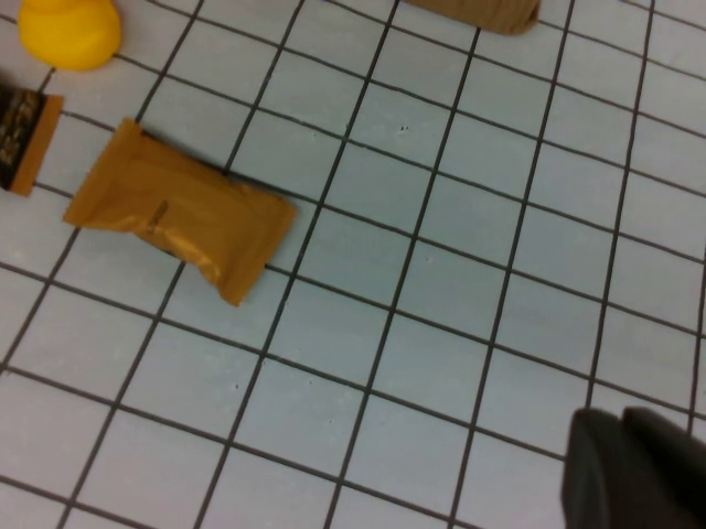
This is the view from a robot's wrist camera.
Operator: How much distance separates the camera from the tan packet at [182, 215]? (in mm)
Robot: 286 mm
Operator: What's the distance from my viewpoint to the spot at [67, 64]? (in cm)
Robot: 32.3 cm
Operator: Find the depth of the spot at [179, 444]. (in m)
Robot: 0.273 m
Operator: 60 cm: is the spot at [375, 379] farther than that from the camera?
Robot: no
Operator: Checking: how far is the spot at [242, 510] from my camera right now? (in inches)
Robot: 10.5 in
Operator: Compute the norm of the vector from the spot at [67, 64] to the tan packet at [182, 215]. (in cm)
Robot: 10.6 cm
